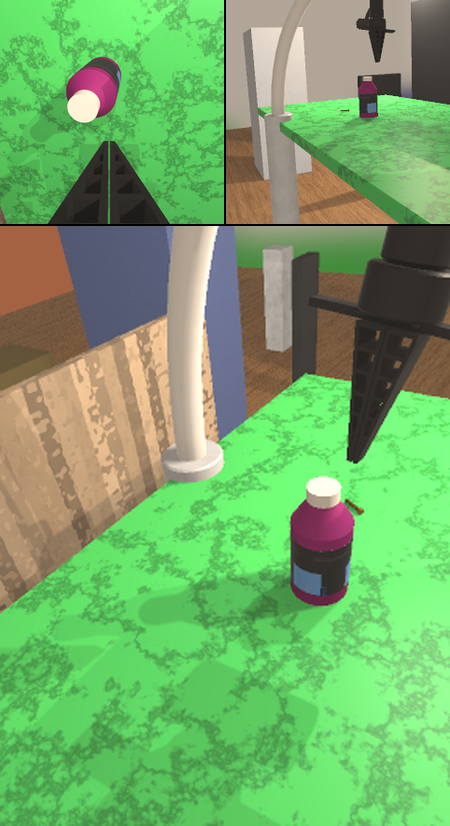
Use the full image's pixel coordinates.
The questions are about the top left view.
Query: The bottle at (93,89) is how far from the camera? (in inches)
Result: Approx. 7.3 in
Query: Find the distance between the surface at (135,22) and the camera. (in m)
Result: Approx. 0.251 m
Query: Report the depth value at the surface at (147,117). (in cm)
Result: Approx. 31.0 cm
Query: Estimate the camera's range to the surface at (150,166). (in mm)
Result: Approx. 354 mm
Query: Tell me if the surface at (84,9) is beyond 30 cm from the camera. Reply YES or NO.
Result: NO
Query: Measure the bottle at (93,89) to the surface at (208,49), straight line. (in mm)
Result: Approx. 180 mm
